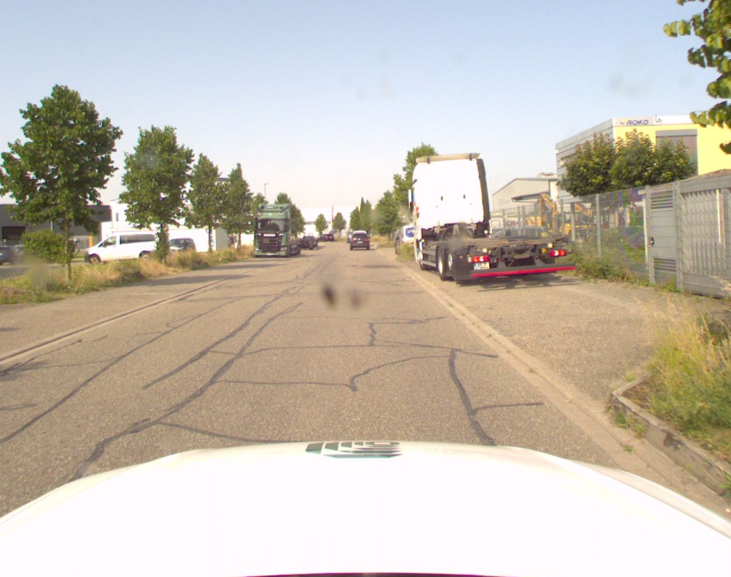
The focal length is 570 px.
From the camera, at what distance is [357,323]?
30.5 ft

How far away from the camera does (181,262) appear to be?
2624cm

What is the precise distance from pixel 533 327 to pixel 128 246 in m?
31.4

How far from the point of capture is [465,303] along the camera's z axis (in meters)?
11.2

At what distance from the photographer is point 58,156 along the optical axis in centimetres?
1435

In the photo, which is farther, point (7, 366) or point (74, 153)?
point (74, 153)

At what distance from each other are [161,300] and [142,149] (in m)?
11.2

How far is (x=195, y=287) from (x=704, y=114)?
49.4ft

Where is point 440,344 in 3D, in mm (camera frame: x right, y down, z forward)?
(944, 682, 7557)

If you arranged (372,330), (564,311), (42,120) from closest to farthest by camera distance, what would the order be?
(372,330) → (564,311) → (42,120)

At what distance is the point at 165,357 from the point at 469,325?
14.7ft

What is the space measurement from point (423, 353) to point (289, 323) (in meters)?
2.94

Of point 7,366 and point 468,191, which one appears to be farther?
point 468,191

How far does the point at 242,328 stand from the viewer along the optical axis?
29.9ft

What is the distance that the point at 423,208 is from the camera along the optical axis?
19.6m

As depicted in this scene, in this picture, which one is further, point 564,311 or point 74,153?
point 74,153

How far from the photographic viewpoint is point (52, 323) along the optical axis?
33.8 ft

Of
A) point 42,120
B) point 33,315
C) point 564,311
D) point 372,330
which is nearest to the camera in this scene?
point 372,330

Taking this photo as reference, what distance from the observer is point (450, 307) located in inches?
435

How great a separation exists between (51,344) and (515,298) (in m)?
8.09

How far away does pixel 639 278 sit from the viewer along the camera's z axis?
13.1m

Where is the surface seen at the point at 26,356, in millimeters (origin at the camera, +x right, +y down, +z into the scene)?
(-4669, 896, 7847)

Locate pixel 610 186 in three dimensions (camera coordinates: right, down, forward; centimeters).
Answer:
(771, -323, 1822)
